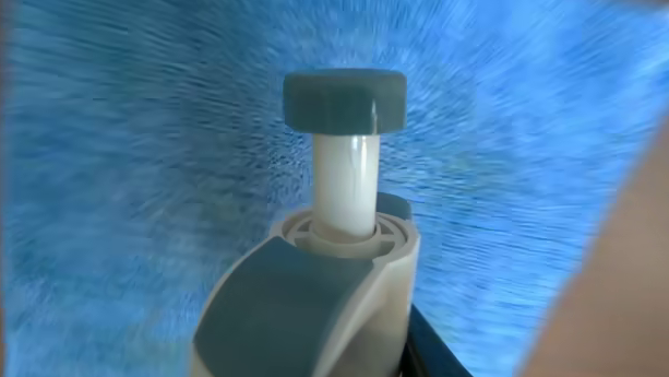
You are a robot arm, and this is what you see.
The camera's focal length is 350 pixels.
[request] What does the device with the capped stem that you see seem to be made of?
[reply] Hard plastic
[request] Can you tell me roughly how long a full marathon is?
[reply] About 42 kilometres
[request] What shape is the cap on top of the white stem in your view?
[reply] It is a short, rounded cylinder, like a thick disc.
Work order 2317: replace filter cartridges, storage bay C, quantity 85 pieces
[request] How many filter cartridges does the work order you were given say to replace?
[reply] The work order says to replace 85 filter cartridges.
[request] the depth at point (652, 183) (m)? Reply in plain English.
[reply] As far as I can tell, point (652, 183) is 0.205 metres from the camera.
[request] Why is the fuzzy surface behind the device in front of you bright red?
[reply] The fuzzy surface isn't red; it is blue.
